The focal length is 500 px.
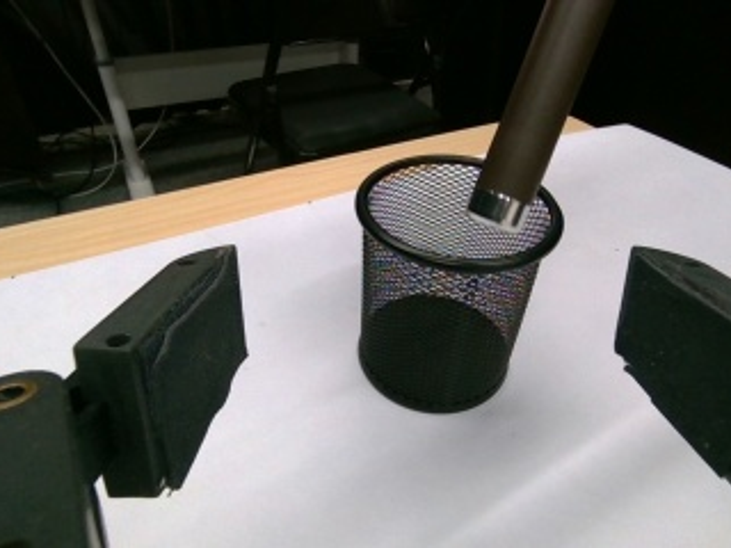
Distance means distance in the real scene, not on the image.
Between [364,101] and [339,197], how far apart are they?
0.80 meters

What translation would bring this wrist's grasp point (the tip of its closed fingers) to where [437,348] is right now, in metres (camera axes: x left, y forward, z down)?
(-0.015, 0.110, 0.031)

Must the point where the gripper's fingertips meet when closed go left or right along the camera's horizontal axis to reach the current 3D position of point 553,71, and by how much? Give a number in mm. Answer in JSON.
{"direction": "right", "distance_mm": 36}

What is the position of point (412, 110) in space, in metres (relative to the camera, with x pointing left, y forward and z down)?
(-0.107, 1.112, -0.368)

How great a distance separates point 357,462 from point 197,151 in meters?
1.73

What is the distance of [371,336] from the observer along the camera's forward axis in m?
0.24

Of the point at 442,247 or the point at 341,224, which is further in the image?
the point at 341,224

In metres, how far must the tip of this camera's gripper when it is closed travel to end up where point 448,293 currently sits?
0.09

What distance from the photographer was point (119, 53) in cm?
172.5

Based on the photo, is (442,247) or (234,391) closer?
(234,391)

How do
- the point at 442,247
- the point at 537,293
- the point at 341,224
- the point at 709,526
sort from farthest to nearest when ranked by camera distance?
the point at 341,224
the point at 537,293
the point at 442,247
the point at 709,526

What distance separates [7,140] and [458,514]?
1.54 meters

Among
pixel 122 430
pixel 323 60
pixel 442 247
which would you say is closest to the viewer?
pixel 122 430

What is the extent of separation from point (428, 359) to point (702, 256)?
263 millimetres

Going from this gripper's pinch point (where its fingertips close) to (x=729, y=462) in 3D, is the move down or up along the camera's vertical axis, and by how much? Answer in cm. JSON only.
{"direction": "down", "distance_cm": 2.7}

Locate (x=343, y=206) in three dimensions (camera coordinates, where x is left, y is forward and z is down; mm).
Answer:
(16, 389, -52)

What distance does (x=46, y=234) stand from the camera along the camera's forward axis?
15.32 inches

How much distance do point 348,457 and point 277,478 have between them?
0.03 m

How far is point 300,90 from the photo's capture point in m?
1.17

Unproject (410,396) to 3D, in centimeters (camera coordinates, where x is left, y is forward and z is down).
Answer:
(-2.2, 24.5, 6.1)

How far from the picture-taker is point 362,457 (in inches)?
8.98

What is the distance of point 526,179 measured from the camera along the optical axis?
0.469ft

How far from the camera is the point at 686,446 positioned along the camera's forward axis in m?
0.23

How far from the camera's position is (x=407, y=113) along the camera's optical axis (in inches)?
43.28

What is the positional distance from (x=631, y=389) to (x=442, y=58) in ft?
3.47

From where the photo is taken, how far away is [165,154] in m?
1.75

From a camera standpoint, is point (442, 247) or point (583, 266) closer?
point (442, 247)
